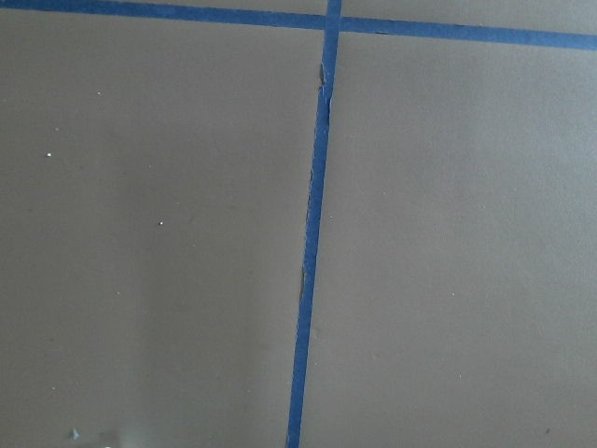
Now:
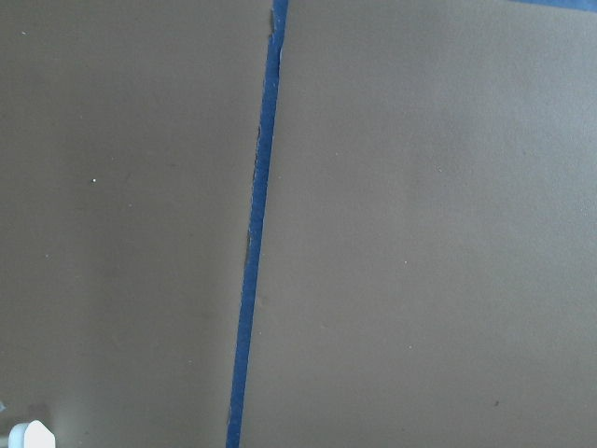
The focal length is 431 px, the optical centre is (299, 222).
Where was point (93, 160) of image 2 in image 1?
[161, 205]
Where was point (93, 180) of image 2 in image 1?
[160, 223]
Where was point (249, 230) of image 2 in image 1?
[303, 266]
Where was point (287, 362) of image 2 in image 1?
[341, 391]
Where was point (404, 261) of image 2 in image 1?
[452, 293]
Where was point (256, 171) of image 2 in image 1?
[309, 211]
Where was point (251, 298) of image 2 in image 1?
[306, 330]
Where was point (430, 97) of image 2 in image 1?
[472, 138]
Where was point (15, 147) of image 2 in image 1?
[90, 196]
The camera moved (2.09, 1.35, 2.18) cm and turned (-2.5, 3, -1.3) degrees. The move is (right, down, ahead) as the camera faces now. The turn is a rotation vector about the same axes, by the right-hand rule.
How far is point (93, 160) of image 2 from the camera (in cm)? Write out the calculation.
Same point in image 1: (161, 205)
Lens distortion: small
Without the rotation = (161, 205) rotated by (2.5, -3, 1.3) degrees = (136, 182)
Shift in x = 136 - 93 = 43 px
Pixels from centre = 136 - 299 = -163 px
Depth = (focal length * move right - pixels from centre * move ahead) / shift = (431 * 2.09 - (-163) * 2.18) / 43 = (900.79 - (-355.34)) / 43 = 1256.13 / 43 = 29.2 cm
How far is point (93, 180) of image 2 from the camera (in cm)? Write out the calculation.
Same point in image 1: (160, 223)
Lens distortion: small
Without the rotation = (160, 223) rotated by (2.5, -3, 1.3) degrees = (135, 201)
Shift in x = 135 - 93 = 42 px
Pixels from centre = 135 - 299 = -164 px
Depth = (focal length * move right - pixels from centre * move ahead) / shift = (431 * 2.09 - (-164) * 2.18) / 42 = (900.79 - (-357.52)) / 42 = 1258.31 / 42 = 30.0 cm
